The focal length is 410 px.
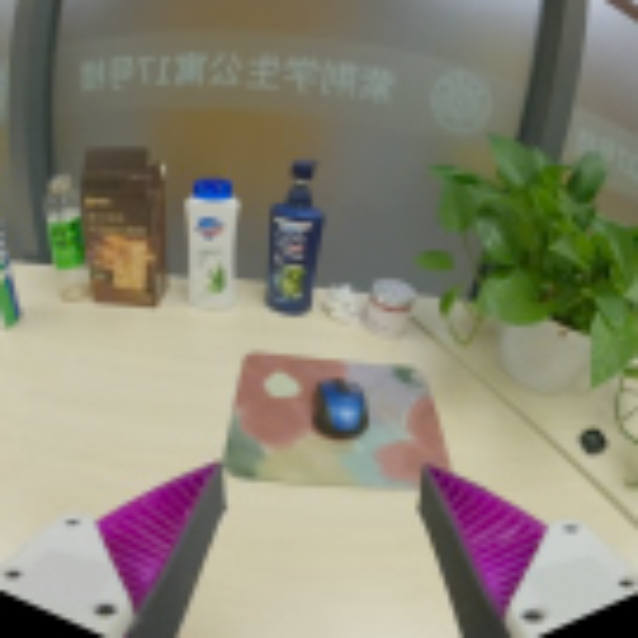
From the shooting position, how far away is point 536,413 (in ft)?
1.77

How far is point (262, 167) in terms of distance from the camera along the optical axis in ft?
2.39

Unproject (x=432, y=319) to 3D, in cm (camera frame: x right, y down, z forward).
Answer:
(20.1, 0.0, 71.7)

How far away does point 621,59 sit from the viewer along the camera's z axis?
551 mm

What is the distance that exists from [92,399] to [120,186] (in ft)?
0.97

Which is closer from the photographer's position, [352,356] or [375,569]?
[375,569]

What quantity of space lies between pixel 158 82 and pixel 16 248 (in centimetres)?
47.2

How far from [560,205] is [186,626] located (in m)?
0.57

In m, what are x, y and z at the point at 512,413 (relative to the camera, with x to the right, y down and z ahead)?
(0.277, 0.136, 0.536)

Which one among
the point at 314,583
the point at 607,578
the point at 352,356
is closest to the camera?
the point at 607,578

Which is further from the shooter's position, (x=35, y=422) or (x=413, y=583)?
(x=35, y=422)

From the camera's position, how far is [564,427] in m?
0.52

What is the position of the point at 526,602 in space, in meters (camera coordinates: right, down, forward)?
(0.045, 0.062, 0.065)

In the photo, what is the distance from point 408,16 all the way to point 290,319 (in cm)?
57.3

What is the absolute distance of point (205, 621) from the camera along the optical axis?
272 mm

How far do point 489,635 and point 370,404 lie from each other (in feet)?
1.51

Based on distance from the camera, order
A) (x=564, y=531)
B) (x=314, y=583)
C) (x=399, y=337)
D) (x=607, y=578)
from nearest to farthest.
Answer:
(x=607, y=578) → (x=564, y=531) → (x=314, y=583) → (x=399, y=337)

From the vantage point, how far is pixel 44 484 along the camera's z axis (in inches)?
13.56

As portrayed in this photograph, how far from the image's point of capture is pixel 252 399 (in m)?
0.51

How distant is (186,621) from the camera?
0.27 metres

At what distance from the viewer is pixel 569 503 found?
0.40 metres

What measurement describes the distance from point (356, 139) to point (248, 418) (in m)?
0.52

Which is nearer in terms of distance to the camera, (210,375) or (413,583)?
(413,583)
